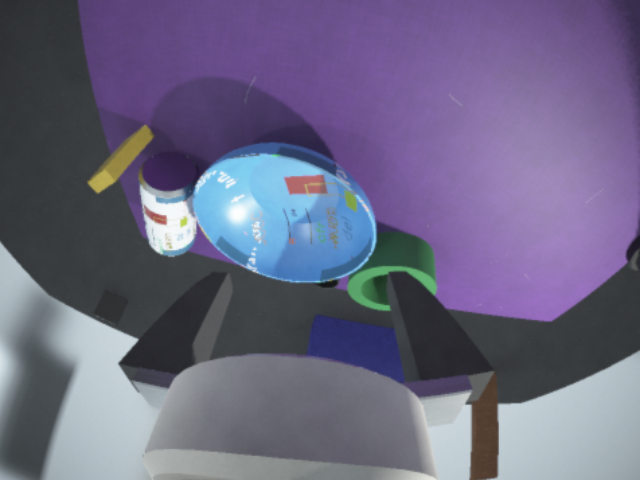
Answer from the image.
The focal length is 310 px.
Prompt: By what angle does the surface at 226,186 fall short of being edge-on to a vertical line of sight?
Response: Around 45 degrees

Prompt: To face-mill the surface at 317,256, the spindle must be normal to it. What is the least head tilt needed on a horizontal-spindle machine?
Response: Around 34 degrees

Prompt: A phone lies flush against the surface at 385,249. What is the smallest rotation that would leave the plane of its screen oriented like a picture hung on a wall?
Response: Around 0 degrees

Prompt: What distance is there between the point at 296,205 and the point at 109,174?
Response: Around 198 mm

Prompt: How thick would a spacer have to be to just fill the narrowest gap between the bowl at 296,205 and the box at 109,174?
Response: Around 79 mm

